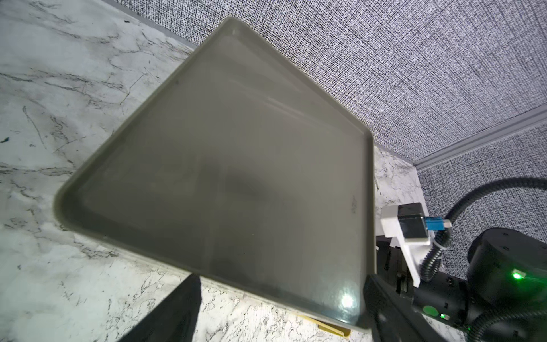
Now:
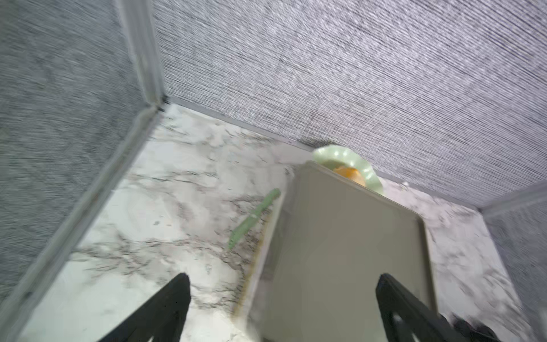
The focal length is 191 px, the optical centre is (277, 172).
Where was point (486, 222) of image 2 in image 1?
[418, 175]
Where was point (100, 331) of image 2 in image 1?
out of view
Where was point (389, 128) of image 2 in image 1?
[348, 65]
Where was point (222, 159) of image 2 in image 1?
[134, 69]
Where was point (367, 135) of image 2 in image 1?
[324, 71]
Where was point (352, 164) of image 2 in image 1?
hidden
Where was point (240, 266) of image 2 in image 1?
hidden
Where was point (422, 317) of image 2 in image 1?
on the gripper
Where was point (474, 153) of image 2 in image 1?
[420, 104]
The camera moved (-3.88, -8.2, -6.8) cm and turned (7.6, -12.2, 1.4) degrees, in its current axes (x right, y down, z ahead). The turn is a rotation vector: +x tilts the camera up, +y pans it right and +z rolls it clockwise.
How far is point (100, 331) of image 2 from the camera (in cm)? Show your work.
Match in image 1: out of view, so can't triangulate
Depth ~ 27.2 cm
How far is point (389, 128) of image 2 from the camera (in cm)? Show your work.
Match in image 1: (348, 65)
Lens distortion: small, but non-square pixels can throw off triangulation
Depth ~ 53.0 cm
